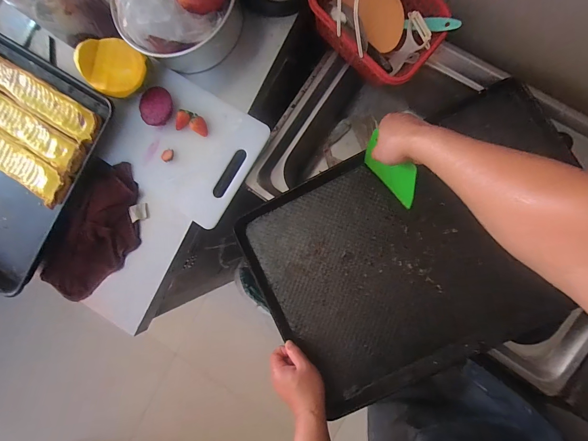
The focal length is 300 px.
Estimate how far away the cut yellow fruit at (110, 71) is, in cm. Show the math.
Edge pixels: (76, 68), (147, 68)
True size ≈ 12.3 cm
Apparent size = 147 - 76 = 71 px
Depth = focal length × true size / apparent size = 300 × 12.3 / 71 = 52.0 cm
